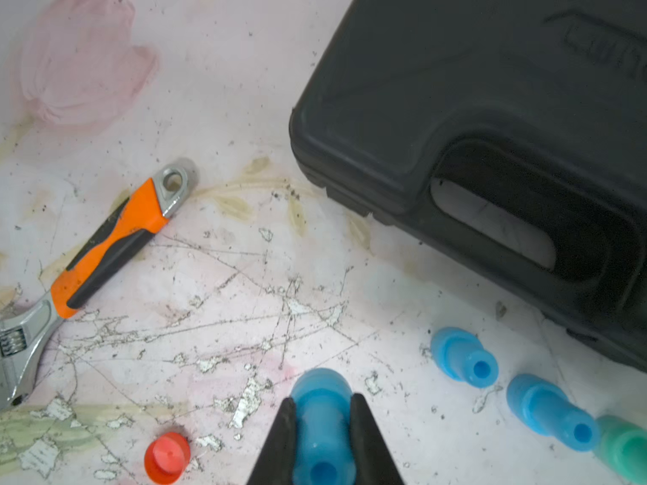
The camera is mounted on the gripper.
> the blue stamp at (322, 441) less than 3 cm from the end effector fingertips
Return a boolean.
true
